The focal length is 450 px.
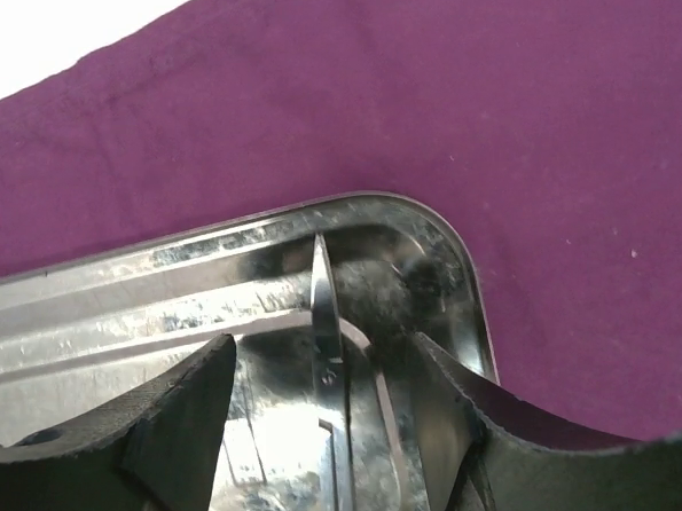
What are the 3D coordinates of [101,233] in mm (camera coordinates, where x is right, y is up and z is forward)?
(-87, 8, 163)

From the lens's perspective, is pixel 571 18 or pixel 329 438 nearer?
pixel 571 18

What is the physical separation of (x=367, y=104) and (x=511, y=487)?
11.7 centimetres

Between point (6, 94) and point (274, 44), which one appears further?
point (6, 94)

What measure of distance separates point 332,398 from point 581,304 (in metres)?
0.087

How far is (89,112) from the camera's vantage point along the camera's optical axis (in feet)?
0.525

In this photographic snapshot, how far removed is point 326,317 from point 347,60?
0.084m

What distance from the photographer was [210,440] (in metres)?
0.117

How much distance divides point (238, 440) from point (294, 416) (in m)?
0.023

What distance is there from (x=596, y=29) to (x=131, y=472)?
0.162 meters

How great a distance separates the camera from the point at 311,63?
146 millimetres

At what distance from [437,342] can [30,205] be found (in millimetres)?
156

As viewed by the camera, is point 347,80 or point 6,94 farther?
point 6,94

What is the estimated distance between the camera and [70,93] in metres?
0.161

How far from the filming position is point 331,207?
14.7 centimetres

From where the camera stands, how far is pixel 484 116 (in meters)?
0.139

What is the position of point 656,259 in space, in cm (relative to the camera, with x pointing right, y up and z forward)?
(9.7, -0.1, 13.5)

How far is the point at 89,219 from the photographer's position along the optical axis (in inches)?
6.43

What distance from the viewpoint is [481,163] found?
0.460 feet

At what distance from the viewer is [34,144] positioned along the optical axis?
0.165 metres

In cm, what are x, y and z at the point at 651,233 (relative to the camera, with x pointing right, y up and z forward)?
(9.5, 0.7, 13.4)
